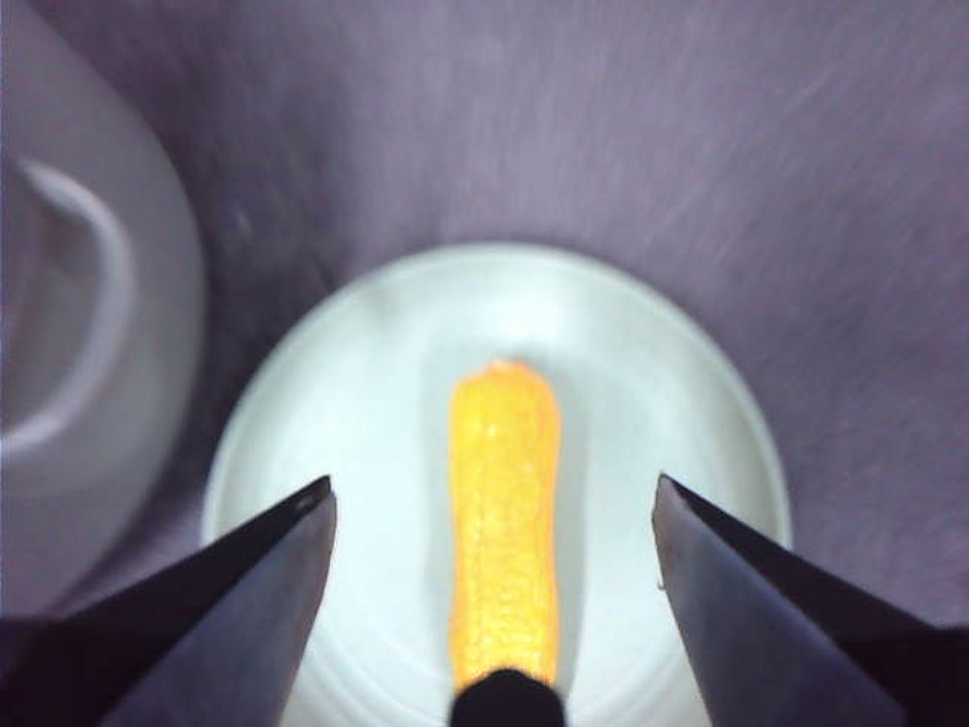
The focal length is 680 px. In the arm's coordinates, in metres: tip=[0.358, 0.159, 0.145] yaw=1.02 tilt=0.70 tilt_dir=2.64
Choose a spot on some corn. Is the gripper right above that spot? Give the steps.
Corn: at (504, 515)
Going straight down, the gripper lands at: (503, 532)
Gap right in the picture ≈ 0.000 m
Gap up in the picture ≈ 0.005 m
Picture right, in the arm's axes = (cos(yaw), sin(yaw)) = (cos(1.02), sin(1.02)) = (0.523, 0.852)
Picture up, in the arm's axes = (-sin(yaw), cos(yaw)) = (-0.852, 0.523)
Move = gap right · picture right + gap up · picture up = 0.000 · (0.523, 0.852) + 0.005 · (-0.852, 0.523) = (-0.004, 0.003) m
Goal = tip + move = (0.358, 0.159) + (-0.004, 0.003) = (0.354, 0.162) m
Length of the move = √((-0.004)² + 0.003²) = 0.005 m
Lined up (within 0.02 m)? 0.005 < 0.02, so yes
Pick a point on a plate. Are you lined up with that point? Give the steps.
Plate: at (683, 379)
Going straight down, the gripper lands at: (503, 532)
Gap right in the picture ≈ 0.066 m
Gap up in the picture ≈ 0.057 m
Picture right, in the arm's axes = (cos(yaw), sin(yaw)) = (cos(1.02), sin(1.02)) = (0.523, 0.852)
Picture up, in the arm's axes = (-sin(yaw), cos(yaw)) = (-0.852, 0.523)
Move = gap right · picture right + gap up · picture up = 0.066 · (0.523, 0.852) + 0.057 · (-0.852, 0.523) = (-0.014, 0.086) m
Goal = tip + move = (0.358, 0.159) + (-0.014, 0.086) = (0.344, 0.245) m
Length of the move = √((-0.014)² + 0.086²) = 0.087 m
Lined up (within 0.02 m)? 0.087 ≥ 0.02, so no
